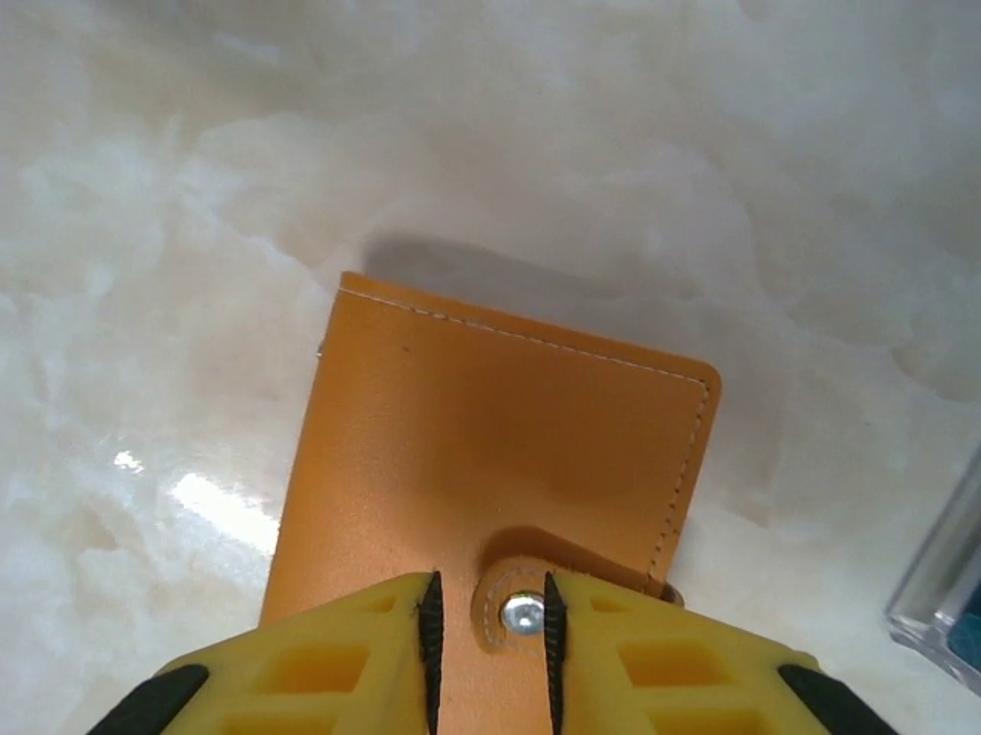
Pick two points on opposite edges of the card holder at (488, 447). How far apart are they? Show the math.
Actual size ≈ 7.2 cm
Opposite edges: (294, 475), (666, 570)
Apparent size = √((666 - 294)² + (570 - 475)²) = 384 px
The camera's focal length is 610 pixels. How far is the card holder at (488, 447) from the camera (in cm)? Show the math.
Distance = focal length · actual size / apparent size = 610 · 7.2 / 384 = 11.4 cm
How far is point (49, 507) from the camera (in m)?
0.13
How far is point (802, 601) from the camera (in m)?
0.13
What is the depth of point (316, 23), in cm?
11.4
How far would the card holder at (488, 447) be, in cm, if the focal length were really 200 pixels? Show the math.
Distance = focal length · actual size / apparent size = 200 · 7.2 / 384 = 3.8 cm
